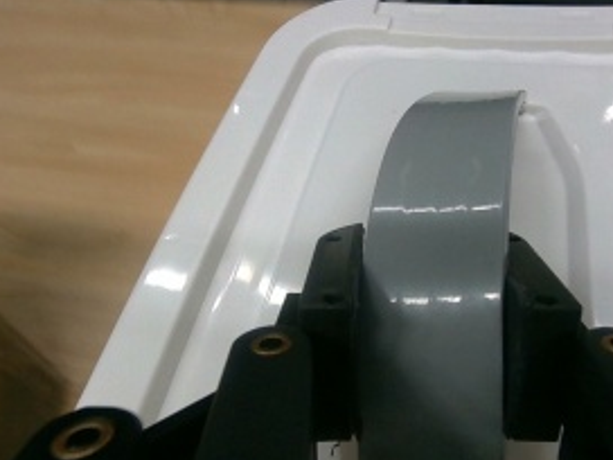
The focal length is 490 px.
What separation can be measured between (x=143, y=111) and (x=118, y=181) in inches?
2.55

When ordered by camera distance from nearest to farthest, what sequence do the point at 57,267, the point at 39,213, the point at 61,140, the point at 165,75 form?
the point at 57,267 → the point at 39,213 → the point at 61,140 → the point at 165,75

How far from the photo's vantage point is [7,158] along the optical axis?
13.11 inches

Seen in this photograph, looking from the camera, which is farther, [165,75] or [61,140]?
[165,75]

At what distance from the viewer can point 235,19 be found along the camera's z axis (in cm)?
40.5

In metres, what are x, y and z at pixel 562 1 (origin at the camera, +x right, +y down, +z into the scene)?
(0.384, -0.344, 0.699)

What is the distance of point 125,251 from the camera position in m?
0.267

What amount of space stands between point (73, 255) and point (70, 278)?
0.048ft

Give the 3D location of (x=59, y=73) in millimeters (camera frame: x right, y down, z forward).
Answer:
(-180, -116, 391)

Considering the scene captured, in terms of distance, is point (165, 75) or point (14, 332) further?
point (165, 75)

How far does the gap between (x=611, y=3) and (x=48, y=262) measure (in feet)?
2.588

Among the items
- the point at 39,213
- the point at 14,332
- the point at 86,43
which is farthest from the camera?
the point at 86,43

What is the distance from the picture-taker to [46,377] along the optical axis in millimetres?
228

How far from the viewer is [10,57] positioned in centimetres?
41.6

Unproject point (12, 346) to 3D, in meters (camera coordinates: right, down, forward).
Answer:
(-0.134, 0.054, 0.242)

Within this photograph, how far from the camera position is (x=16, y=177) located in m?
0.321

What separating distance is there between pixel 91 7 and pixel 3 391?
0.348 meters

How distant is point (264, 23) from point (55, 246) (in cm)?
22.9

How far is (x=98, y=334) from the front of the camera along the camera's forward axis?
0.237m

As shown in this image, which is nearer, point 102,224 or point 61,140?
point 102,224

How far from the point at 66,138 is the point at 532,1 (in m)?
0.696

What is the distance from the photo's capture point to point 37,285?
26.3 cm

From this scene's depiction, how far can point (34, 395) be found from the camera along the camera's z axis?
0.734ft
